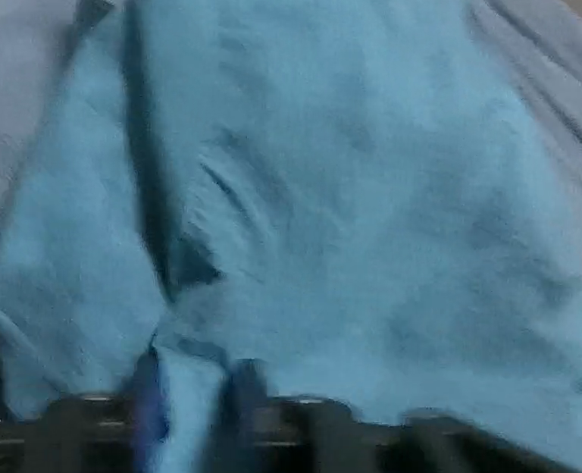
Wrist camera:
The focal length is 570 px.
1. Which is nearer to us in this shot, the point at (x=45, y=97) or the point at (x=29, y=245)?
Going with the point at (x=29, y=245).
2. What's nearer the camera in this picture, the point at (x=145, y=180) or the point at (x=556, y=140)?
The point at (x=145, y=180) is the nearer one.
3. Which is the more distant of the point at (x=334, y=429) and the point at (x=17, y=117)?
Farther: the point at (x=17, y=117)
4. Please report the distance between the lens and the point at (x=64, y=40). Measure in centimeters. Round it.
It's roughly 30 cm from the lens.
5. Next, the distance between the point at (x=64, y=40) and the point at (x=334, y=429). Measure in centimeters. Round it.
roughly 29 cm
